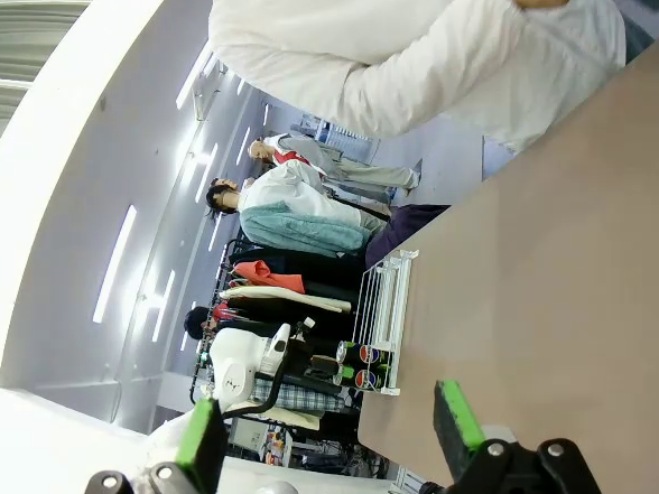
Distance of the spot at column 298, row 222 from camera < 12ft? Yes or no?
Yes.
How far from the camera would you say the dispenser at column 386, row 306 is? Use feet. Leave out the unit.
3.7
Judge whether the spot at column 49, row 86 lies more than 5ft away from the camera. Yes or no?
Yes.
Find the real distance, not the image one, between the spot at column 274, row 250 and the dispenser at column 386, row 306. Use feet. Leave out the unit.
4.2
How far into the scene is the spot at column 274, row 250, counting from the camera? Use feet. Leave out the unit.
7.6
